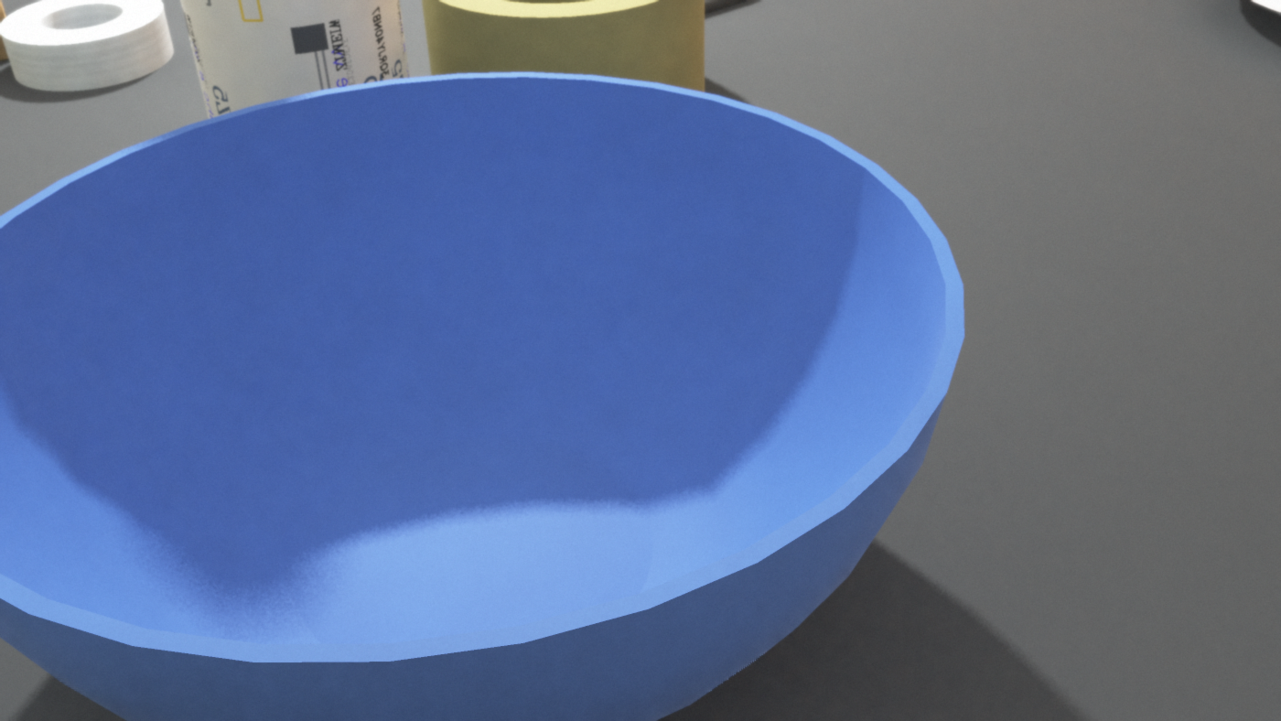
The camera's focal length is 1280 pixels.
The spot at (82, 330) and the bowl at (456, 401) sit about 0.085 m from each other.
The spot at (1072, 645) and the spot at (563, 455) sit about 0.118 m from each other.
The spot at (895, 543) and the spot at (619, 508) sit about 0.060 m from each other.
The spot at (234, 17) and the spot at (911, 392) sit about 0.252 m from each other.
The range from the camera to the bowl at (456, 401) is 0.312 m.
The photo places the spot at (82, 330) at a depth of 0.271 m.
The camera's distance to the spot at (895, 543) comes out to 0.277 m.
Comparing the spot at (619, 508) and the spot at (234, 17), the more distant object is the spot at (234, 17).
